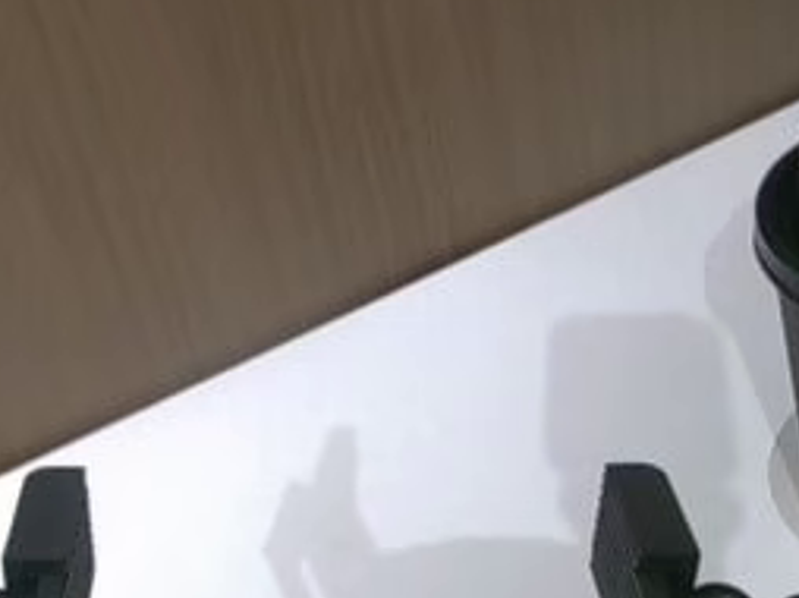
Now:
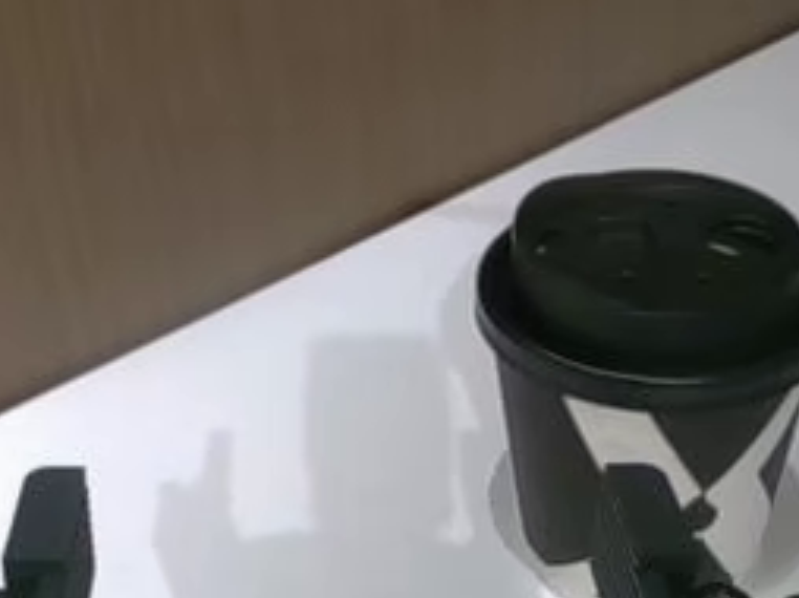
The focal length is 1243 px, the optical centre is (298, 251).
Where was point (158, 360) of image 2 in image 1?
[386, 314]
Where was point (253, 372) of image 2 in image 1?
[490, 328]
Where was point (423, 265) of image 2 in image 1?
[685, 211]
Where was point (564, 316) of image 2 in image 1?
out of view
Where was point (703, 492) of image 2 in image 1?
out of view
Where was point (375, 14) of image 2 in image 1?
out of view
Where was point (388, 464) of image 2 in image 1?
[645, 431]
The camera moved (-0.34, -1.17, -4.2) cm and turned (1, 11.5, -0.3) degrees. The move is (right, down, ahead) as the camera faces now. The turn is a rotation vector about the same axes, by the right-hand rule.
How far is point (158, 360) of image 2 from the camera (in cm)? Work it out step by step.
Same point in image 1: (386, 314)
Lens distortion: small
With the camera's turn undone = (386, 314) rotated by (-1, -11.5, 0.3) degrees = (135, 336)
Shift in y = 336 - 360 = -24 px
Pixels from centre = 336 - 251 = 85 px
Depth = (focal length * move down - pixels from centre * move ahead) / shift = (1243 * (-1.17) - 85 * (-4.2)) / (-24) = (-1454.31 - (-357)) / (-24) = -1097.31 / (-24) = 45.7 cm
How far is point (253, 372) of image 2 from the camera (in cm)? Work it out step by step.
Same point in image 1: (490, 328)
Lens distortion: small
With the camera's turn undone = (490, 328) rotated by (-1, -11.5, 0.3) degrees = (239, 349)
Shift in y = 349 - 372 = -23 px
Pixels from centre = 349 - 251 = 98 px
Depth = (focal length * move down - pixels from centre * move ahead) / shift = (1243 * (-1.17) - 98 * (-4.2)) / (-23) = (-1454.31 - (-411.6)) / (-23) = -1042.71 / (-23) = 45.3 cm
